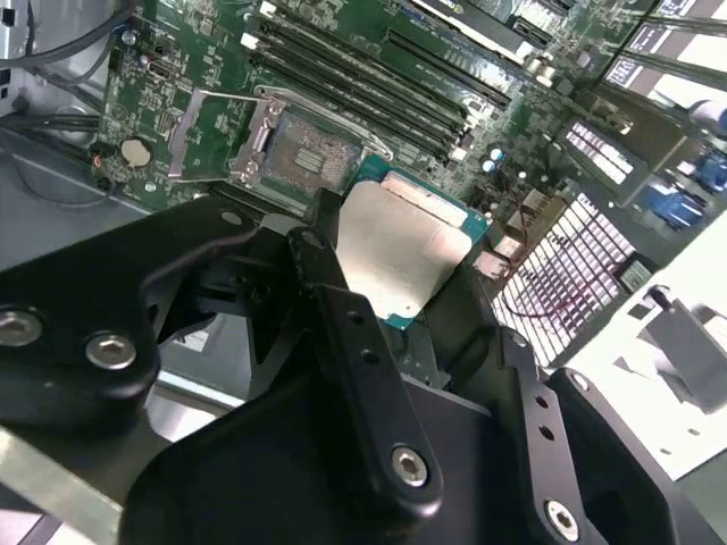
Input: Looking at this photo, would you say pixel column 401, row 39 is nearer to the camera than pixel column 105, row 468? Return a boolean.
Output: false
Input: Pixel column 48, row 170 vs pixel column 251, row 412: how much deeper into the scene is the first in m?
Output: 0.255 meters
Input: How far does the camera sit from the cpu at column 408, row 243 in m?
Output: 0.144 meters
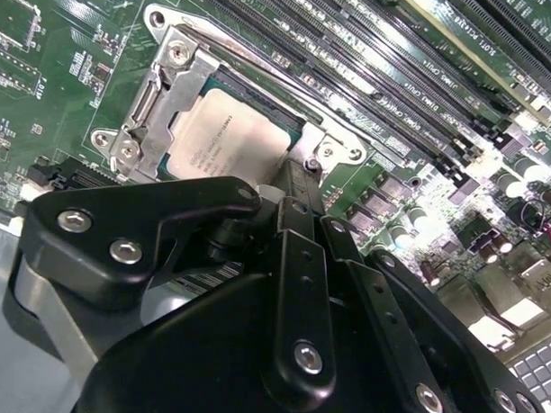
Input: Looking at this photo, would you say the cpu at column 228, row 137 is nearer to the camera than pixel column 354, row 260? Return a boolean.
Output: false
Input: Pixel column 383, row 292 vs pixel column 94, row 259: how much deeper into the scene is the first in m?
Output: 0.028 meters
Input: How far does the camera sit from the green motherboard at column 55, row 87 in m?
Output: 0.142 meters
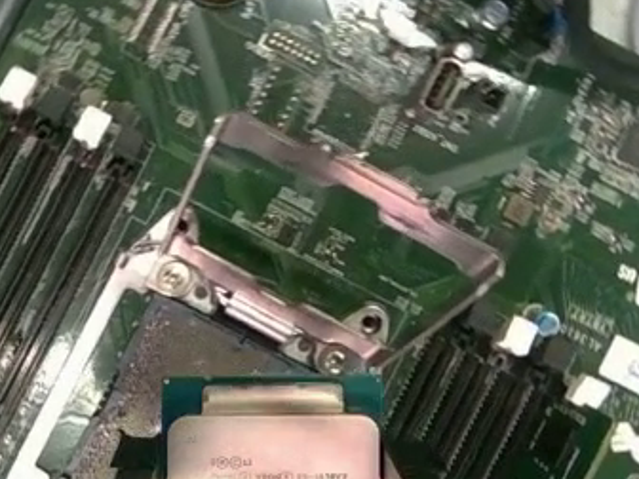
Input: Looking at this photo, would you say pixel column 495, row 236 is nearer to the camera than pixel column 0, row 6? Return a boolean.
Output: false
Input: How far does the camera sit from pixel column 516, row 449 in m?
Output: 0.206 meters
